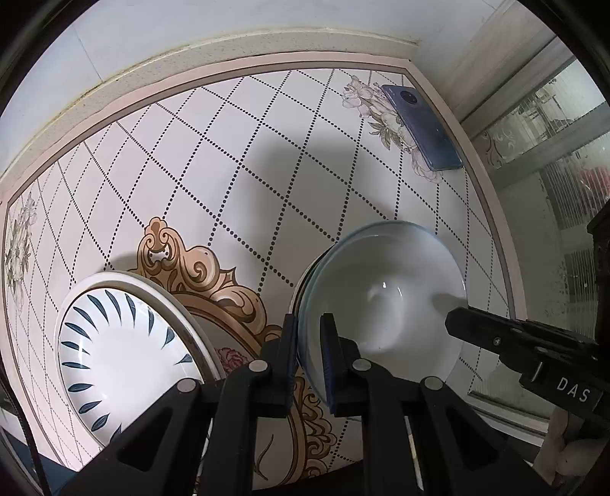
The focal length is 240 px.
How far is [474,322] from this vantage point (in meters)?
0.112

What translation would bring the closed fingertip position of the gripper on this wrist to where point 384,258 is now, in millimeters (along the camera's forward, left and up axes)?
(22, -52, 35)

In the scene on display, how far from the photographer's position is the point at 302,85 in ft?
0.821

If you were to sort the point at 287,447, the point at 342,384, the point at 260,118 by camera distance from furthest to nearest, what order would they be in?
1. the point at 260,118
2. the point at 287,447
3. the point at 342,384

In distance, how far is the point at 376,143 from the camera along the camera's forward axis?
24.9 centimetres

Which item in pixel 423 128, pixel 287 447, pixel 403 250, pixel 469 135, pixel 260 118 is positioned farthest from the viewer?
pixel 469 135

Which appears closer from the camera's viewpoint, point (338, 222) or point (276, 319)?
point (276, 319)

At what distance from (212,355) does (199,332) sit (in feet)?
0.063

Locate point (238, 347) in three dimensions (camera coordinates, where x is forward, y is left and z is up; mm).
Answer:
(191, 61, -78)

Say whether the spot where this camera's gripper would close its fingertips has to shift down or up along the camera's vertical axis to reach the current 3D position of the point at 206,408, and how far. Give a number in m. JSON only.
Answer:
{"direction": "down", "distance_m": 0.017}

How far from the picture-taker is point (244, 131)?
0.226 meters

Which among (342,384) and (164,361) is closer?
(342,384)

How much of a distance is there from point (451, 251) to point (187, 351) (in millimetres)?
289

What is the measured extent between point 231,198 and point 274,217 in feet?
0.153

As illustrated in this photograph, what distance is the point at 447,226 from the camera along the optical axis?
0.247m

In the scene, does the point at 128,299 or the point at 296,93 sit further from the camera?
the point at 296,93

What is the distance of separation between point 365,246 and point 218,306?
0.448ft

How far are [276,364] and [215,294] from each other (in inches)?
5.24

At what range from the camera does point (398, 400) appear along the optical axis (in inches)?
2.30

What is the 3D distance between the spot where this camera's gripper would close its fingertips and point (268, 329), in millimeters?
80

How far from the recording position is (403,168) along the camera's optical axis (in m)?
0.250

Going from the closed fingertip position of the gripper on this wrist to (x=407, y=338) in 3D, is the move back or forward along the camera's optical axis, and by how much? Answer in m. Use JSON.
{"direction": "forward", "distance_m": 0.029}

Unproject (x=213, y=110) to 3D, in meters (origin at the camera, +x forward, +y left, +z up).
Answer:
(0.225, 0.113, 0.179)

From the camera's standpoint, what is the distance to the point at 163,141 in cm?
21.0

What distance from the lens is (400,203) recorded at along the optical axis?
24.0cm

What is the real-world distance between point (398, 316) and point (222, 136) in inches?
9.83

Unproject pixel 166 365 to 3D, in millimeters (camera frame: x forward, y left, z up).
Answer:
(158, 120, -91)
